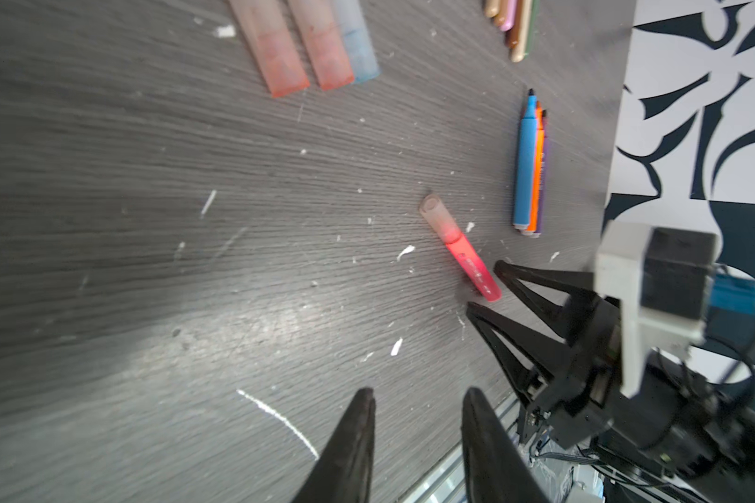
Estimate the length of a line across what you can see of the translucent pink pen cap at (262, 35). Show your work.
True size ≈ 1.5 cm
Edges: (247, 42), (286, 26)
Size in pixels = sqrt((286 - 247)^2 + (42 - 26)^2) = 42 px
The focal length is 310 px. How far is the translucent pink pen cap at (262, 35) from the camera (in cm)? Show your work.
Distance = focal length * true size / size in pixels = 310 * 1.5 / 42 = 11.1 cm
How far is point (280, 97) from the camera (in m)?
0.131
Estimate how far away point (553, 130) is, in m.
0.369
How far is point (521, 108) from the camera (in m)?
0.298
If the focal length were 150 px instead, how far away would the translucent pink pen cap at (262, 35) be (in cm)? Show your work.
Distance = focal length * true size / size in pixels = 150 * 1.5 / 42 = 5.4 cm
